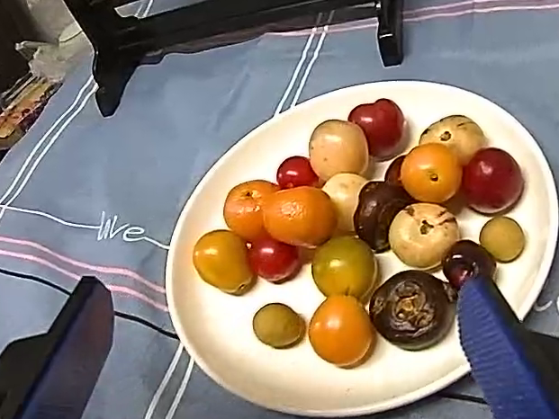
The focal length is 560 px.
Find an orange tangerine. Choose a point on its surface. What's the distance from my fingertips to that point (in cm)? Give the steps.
Where the fingertips would meet: pixel (293, 291), depth ≈ 12.9 cm
Orange tangerine: pixel (298, 215), depth ≈ 32.3 cm
Ahead = object depth − fingertip depth = 32.3 − 12.9 = 19.4 cm
Right of the fingertips ≈ 0.4 cm
Down from the fingertips ≈ 0.8 cm
Total distance = √(ahead² + right² + down²) = √(19.4² + 0.4² + 0.8²) = 19.4 cm
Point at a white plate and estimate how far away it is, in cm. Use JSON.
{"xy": [239, 368], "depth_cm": 30.8}
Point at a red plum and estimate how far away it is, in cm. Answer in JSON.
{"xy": [379, 120], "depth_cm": 38.7}
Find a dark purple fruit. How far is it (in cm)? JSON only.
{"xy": [410, 309], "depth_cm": 28.2}
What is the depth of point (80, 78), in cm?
70.7
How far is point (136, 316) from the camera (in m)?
0.375
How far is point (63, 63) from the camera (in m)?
1.329
